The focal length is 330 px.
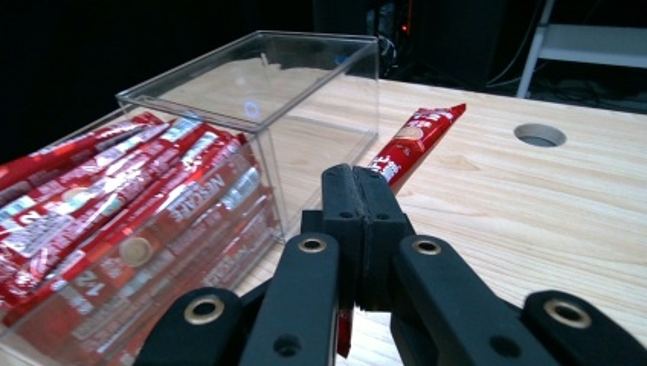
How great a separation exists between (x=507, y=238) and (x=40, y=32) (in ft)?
3.555

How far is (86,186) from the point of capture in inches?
7.38

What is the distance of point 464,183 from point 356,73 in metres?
0.145

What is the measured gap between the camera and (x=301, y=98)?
23.6 cm

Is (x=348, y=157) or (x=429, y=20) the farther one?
(x=429, y=20)

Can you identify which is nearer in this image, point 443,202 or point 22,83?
point 443,202

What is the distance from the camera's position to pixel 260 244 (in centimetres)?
25.5

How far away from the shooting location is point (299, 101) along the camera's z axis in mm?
236

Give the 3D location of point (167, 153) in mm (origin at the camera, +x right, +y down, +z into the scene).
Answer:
(-100, -19, 212)

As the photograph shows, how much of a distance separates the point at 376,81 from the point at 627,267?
25.4 cm

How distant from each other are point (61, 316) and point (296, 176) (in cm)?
16.1

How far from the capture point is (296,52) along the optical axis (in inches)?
14.91

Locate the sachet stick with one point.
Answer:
(417, 138)

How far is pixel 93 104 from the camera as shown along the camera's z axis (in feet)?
3.117

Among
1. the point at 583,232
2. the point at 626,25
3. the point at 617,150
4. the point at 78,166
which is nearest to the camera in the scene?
the point at 78,166

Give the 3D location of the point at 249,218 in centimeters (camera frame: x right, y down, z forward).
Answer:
(-5.2, 2.5, 23.3)

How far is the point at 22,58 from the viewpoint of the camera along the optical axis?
791 millimetres

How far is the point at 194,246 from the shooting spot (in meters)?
0.197
